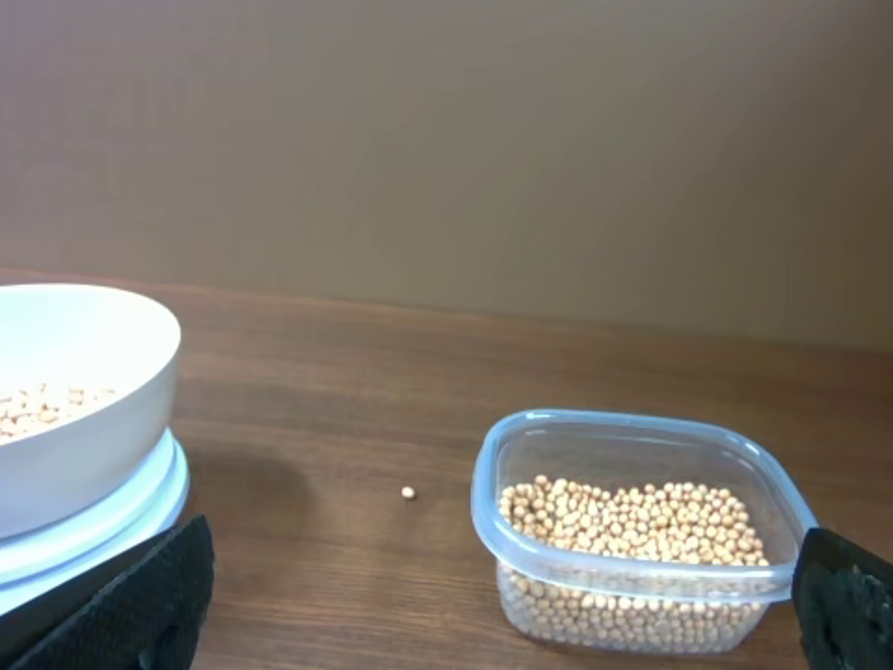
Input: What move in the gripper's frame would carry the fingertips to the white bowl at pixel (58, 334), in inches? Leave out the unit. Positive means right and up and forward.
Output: (-10.5, -3.0, 9.8)
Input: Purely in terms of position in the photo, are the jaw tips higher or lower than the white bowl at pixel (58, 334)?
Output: lower
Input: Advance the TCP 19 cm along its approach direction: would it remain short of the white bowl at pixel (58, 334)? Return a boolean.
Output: true
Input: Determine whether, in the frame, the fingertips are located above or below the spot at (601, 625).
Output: above
